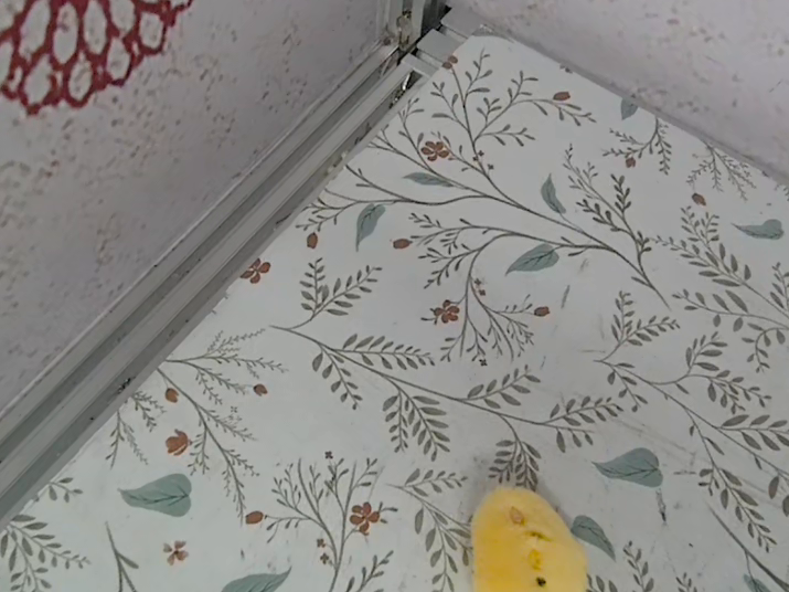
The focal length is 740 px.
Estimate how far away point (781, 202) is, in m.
0.435
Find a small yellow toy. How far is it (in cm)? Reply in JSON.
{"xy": [529, 558], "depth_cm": 30.7}
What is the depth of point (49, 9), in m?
0.314
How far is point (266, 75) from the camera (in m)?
0.466
